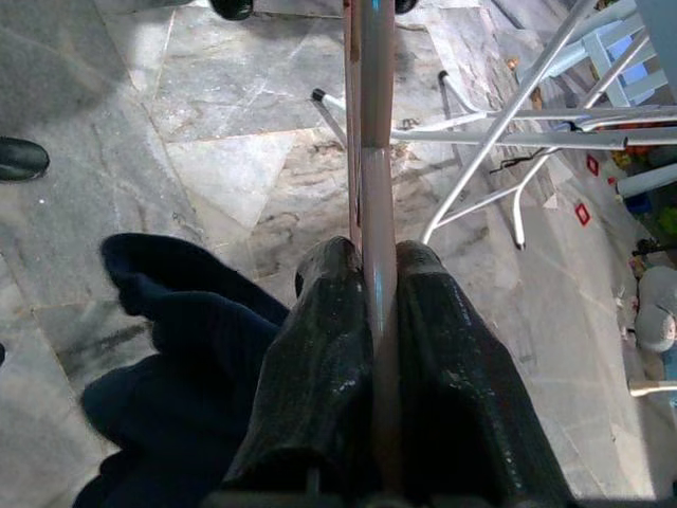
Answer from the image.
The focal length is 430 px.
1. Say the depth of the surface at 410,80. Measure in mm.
1313 mm
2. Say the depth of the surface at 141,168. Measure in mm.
858 mm
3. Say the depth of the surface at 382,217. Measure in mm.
81 mm
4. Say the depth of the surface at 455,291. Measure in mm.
70 mm
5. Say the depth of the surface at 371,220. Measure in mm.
81 mm
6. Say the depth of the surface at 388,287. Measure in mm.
75 mm
